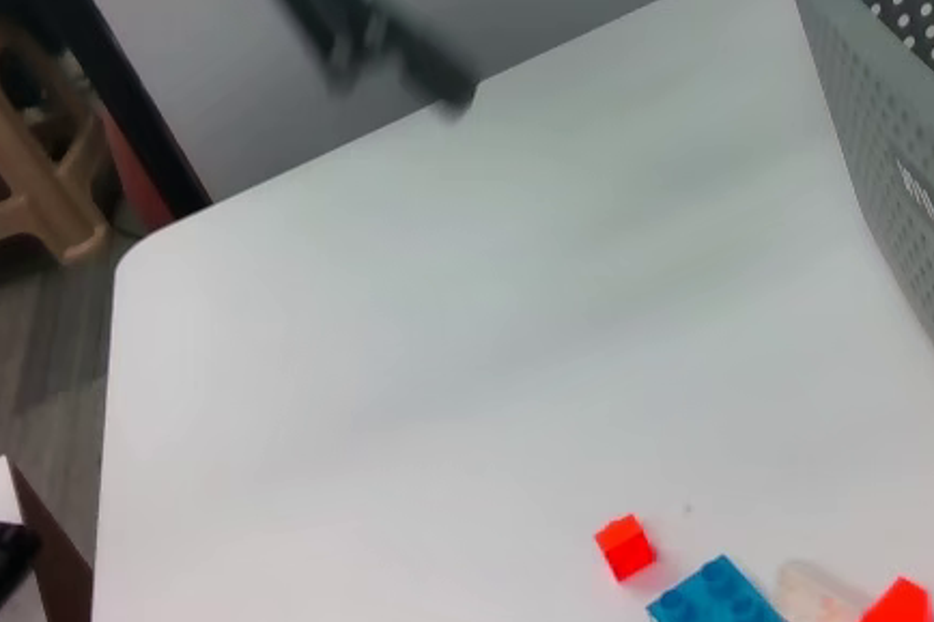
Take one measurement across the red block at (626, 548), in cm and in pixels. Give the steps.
Physical size ≈ 1.8 cm
Endpoints: (613, 522), (638, 572)
Size in pixels = √((638 - 613)² + (572 - 522)²) = 56 px
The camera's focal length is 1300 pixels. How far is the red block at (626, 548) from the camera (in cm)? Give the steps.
Depth = focal length · physical size / size in pixels = 1300 · 1.8 / 56 = 41.8 cm
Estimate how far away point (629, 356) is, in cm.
53.2
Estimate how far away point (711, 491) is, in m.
0.457
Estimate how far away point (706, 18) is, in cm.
74.6
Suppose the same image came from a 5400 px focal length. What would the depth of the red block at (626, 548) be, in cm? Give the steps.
Depth = focal length · physical size / size in pixels = 5400 · 1.8 / 56 = 173.6 cm
